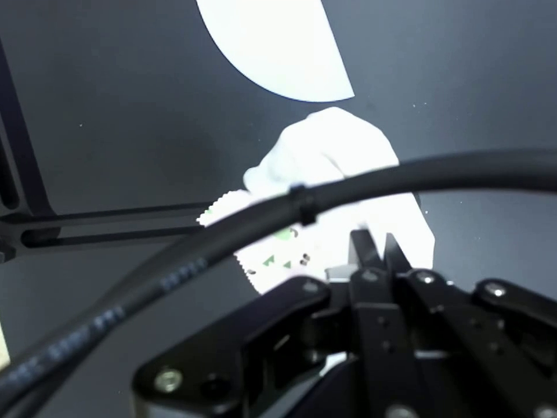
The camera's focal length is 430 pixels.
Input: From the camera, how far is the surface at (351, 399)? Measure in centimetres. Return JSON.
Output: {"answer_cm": 8.2}
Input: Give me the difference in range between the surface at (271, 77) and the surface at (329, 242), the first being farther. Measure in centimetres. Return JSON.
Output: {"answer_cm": 27.4}
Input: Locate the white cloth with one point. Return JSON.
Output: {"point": [330, 238]}
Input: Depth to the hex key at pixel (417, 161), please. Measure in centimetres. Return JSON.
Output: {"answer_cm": null}
